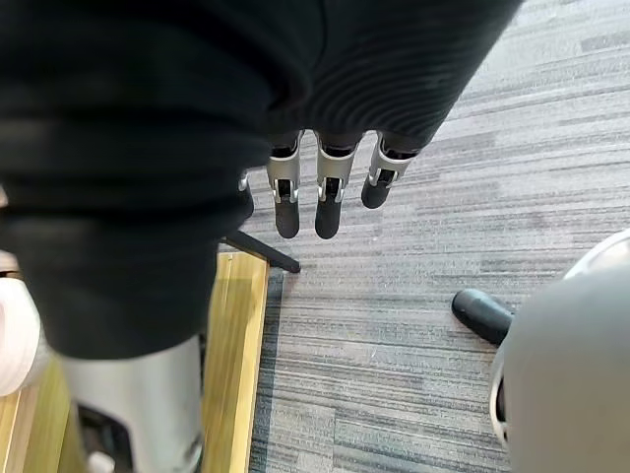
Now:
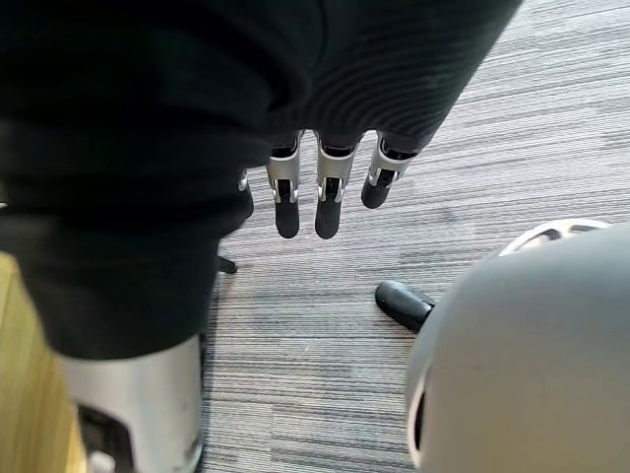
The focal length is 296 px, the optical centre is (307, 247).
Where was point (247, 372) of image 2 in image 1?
[309, 373]
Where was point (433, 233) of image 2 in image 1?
[522, 239]
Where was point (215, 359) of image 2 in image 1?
[276, 357]
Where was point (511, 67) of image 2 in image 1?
[611, 61]
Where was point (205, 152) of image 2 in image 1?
on the gripper
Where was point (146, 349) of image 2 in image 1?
on the gripper
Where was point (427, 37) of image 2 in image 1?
on the gripper
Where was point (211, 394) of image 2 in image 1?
[272, 391]
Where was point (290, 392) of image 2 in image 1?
[354, 398]
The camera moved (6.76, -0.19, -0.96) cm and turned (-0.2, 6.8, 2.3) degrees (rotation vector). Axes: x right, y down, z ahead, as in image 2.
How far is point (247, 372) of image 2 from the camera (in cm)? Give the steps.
Same point in image 1: (309, 373)
Lens distortion: small
Without the rotation = (309, 373) rotated by (0.2, -6.8, -2.3) degrees = (279, 373)
Parallax in x = 279 - 247 = 32 px
Pixels from centre = 279 - 307 = -28 px
Depth = (focal length * move right - pixels from centre * move ahead) / parallax = (296 * 6.76 - (-28) * (-0.96)) / 32 = (2000.96 - 26.88) / 32 = 1974.08 / 32 = 61.7 cm
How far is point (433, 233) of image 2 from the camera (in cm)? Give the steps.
Same point in image 1: (522, 239)
Lens distortion: small
Without the rotation = (522, 239) rotated by (0.2, -6.8, -2.3) degrees = (472, 231)
Parallax in x = 472 - 433 = 39 px
Pixels from centre = 472 - 307 = 165 px
Depth = (focal length * move right - pixels from centre * move ahead) / parallax = (296 * 6.76 - 165 * (-0.96)) / 39 = (2000.96 - (-158.4)) / 39 = 2159.36 / 39 = 55.4 cm
